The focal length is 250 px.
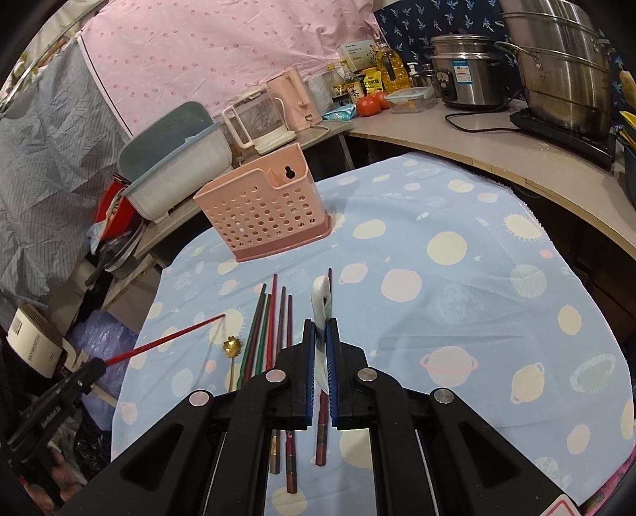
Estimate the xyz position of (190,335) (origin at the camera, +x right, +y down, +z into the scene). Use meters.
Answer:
(-0.204, 0.109, 0.340)

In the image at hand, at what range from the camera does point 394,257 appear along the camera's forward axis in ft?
0.997

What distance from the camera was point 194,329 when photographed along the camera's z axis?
0.346 meters

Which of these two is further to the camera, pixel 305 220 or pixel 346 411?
pixel 305 220

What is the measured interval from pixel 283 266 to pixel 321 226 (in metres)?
0.087

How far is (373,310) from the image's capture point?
10.25 inches

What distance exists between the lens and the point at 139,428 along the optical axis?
233mm

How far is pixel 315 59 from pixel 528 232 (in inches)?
43.45

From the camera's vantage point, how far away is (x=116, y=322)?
77.8 cm

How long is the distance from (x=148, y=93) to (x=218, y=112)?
33.0 centimetres

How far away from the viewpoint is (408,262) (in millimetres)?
288

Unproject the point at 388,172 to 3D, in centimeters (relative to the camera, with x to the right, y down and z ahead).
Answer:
(14.5, -20.0, 48.3)

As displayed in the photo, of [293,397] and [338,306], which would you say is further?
[338,306]

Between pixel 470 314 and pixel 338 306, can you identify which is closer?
pixel 470 314

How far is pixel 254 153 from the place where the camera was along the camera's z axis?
800 mm

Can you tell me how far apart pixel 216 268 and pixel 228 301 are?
4.50 inches

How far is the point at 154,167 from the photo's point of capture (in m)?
0.579

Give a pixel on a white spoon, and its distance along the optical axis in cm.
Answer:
[321,302], 11.6 cm
